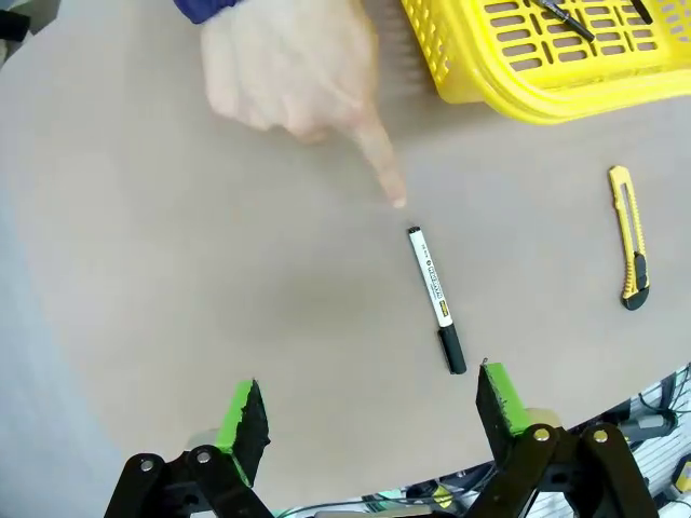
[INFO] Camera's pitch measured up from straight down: 12 degrees
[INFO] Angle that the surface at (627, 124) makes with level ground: 0 degrees
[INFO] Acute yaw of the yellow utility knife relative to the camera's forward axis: 20 degrees
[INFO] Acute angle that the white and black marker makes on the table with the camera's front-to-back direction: 25 degrees
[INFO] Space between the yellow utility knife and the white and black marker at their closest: 17.4 cm
